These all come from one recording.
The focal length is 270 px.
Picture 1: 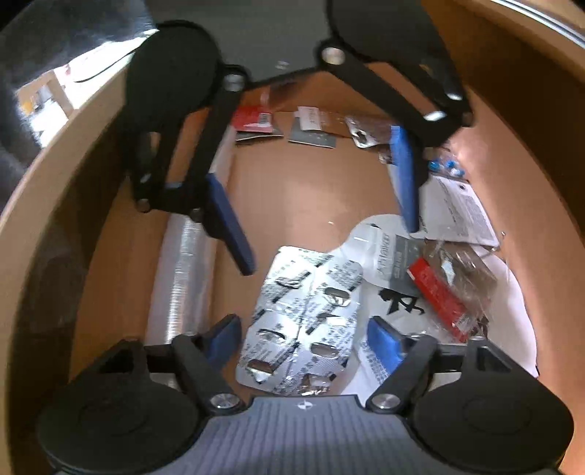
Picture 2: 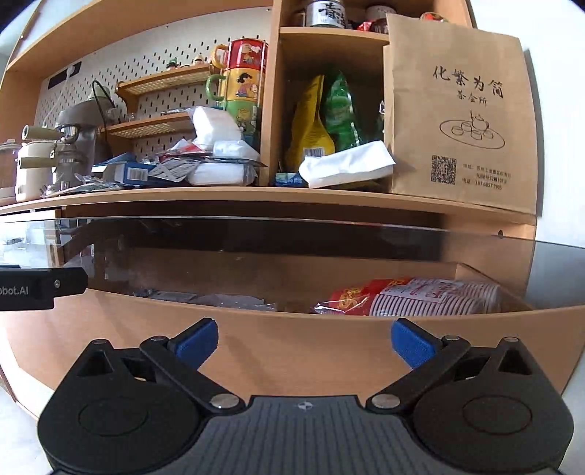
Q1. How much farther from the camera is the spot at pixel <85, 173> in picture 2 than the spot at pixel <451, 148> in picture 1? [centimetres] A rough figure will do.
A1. 22 centimetres

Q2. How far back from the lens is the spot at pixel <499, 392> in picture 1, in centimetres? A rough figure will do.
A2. 5 centimetres

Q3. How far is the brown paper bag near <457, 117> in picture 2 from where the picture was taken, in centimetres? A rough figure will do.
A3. 26 centimetres

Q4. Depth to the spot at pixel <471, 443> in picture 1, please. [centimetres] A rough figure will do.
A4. 3 centimetres

